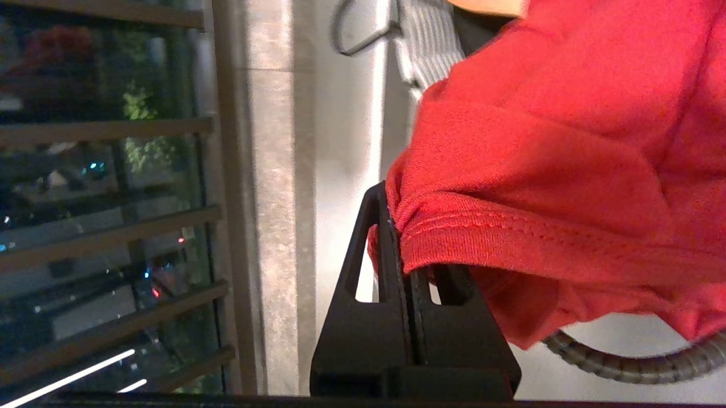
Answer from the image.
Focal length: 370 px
**The point at (288,190) — depth?
(A) 22 inches
(B) 38 inches**
A

**Give the 3D distance separating the point at (28,380) and the point at (139,317).
(A) 5 inches
(B) 3 inches**
A

**From the camera, how far is the point at (31,249)?
(A) 10 inches
(B) 6 inches
(C) 4 inches
(D) 16 inches**
D

**For this image, is the camera closer to the point at (164,35) or not, when compared with the point at (292,176)?
(A) Yes
(B) No**
A

**What's the z-distance of the point at (100,282) from the camera?
(A) 18 inches
(B) 35 inches
(C) 70 inches
(D) 9 inches**
A

